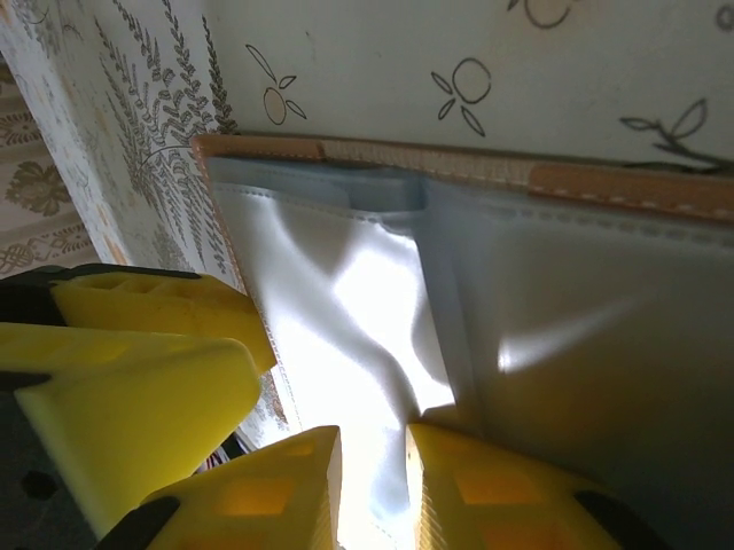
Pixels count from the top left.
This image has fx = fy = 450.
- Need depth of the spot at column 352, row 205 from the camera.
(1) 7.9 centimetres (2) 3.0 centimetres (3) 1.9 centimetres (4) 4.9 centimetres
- 1
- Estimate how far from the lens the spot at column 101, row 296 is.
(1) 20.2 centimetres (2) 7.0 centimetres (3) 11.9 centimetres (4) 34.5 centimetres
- 3
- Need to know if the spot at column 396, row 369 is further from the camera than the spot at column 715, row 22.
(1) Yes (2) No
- 1
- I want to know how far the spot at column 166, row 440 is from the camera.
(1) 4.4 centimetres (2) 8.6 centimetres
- 2
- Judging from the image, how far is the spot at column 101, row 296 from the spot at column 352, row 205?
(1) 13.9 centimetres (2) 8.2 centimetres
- 2
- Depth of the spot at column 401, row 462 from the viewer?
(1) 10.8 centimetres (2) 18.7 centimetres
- 1
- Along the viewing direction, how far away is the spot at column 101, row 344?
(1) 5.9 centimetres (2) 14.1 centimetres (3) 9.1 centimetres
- 3
